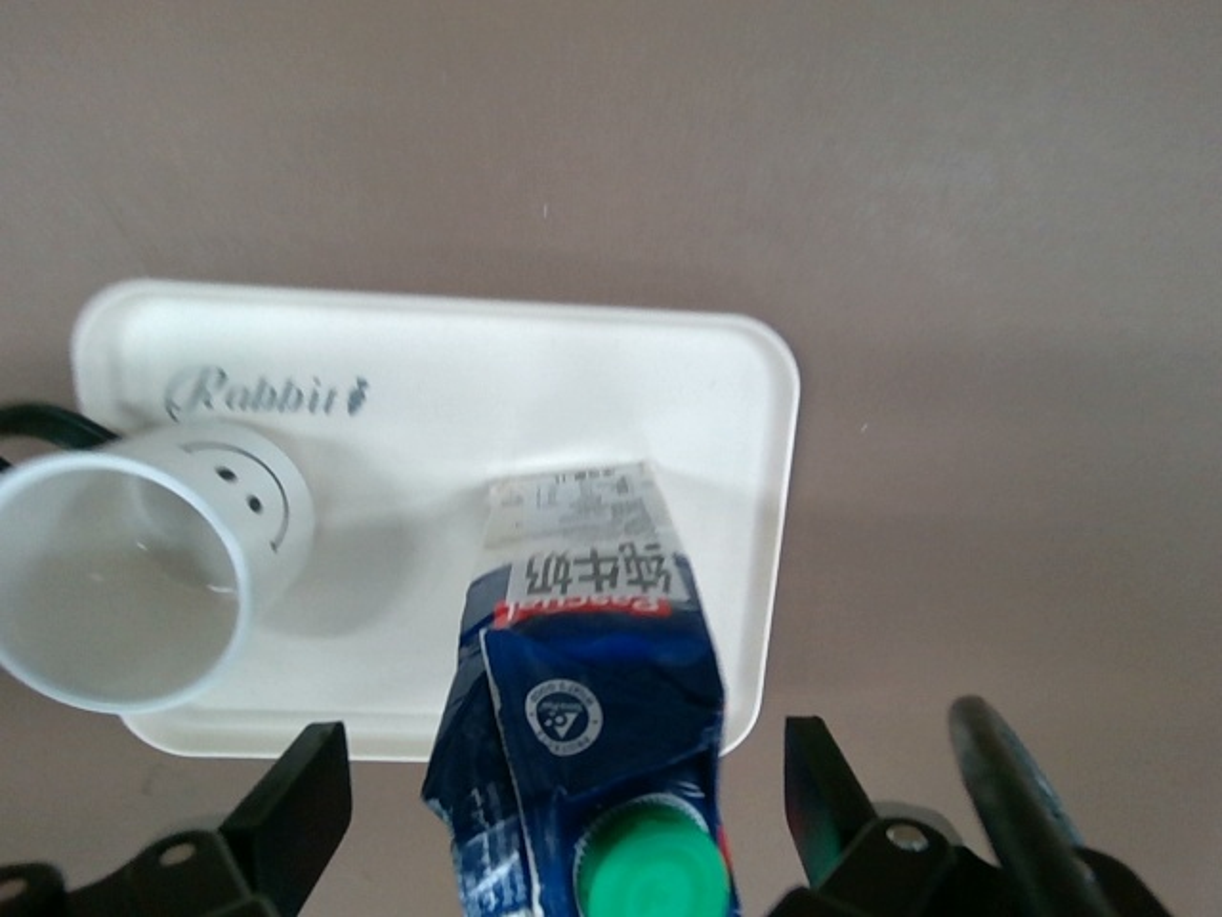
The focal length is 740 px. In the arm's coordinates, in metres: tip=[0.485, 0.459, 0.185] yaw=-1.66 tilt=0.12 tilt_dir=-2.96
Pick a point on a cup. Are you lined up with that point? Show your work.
Cup: at (146, 543)
Where the gripper would land: (566, 730)
Offset right in the image ≈ -0.186 m
Offset up in the image ≈ -0.010 m (as if seen from straight overhead; perspective puts the point's pixel above the landing spot)
Image right, in the arm's axes = (cos(yaw), sin(yaw)) = (cos(-1.66), sin(-1.66)) = (-0.089, -0.996)
Image up, in the arm's axes = (-sin(yaw), cos(yaw)) = (0.996, -0.089)
Move = offset right × image right + offset up × image up = -0.186 × (-0.089, -0.996) + (-0.010) × (0.996, -0.089) = (0.007, 0.186) m
New position = tip + move = (0.485, 0.459) + (0.007, 0.186) = (0.492, 0.645) m
Distance to move = √(0.007² + 0.186²) = 0.186 m
Lined up (within 0.02 m)? 0.186 ≥ 0.02, so no
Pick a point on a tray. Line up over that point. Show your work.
Tray: at (405, 402)
Where the gripper would land: (566, 730)
Offset right in the image ≈ -0.073 m
Offset up in the image ≈ 0.048 m
Image right, in the arm's axes = (cos(yaw), sin(yaw)) = (cos(-1.66), sin(-1.66)) = (-0.089, -0.996)
Image up, in the arm's axes = (-sin(yaw), cos(yaw)) = (0.996, -0.089)
Move = offset right × image right + offset up × image up = -0.073 × (-0.089, -0.996) + 0.048 × (0.996, -0.089) = (0.054, 0.068) m
New position = tip + move = (0.485, 0.459) + (0.054, 0.068) = (0.539, 0.527) m
Distance to move = √(0.054² + 0.068²) = 0.087 m
Lined up before moving (within 0.02 m)? 0.087 ≥ 0.02, so no
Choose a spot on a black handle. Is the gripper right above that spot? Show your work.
Black handle: at (52, 425)
Where the gripper would land: (566, 730)
Offset right in the image ≈ -0.209 m
Offset up in the image ≈ 0.045 m
Image right, in the arm's axes = (cos(yaw), sin(yaw)) = (cos(-1.66), sin(-1.66)) = (-0.089, -0.996)
Image up, in the arm's axes = (-sin(yaw), cos(yaw)) = (0.996, -0.089)
Move = offset right × image right + offset up × image up = -0.209 × (-0.089, -0.996) + 0.045 × (0.996, -0.089) = (0.063, 0.204) m
New position = tip + move = (0.485, 0.459) + (0.063, 0.204) = (0.548, 0.663) m
Distance to move = √(0.063² + 0.204²) = 0.214 m
Lined up (within 0.02 m)? 0.214 ≥ 0.02, so no
